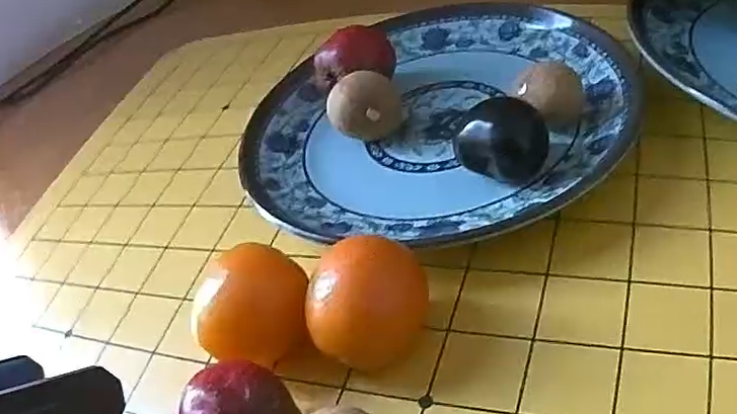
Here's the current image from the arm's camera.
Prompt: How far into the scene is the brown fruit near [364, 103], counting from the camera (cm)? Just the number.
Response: 21.1

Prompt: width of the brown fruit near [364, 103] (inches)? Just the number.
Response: 1.0

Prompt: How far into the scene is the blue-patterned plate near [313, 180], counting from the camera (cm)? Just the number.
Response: 21.9

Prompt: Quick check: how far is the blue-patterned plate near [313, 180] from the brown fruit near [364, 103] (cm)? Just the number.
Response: 3.3

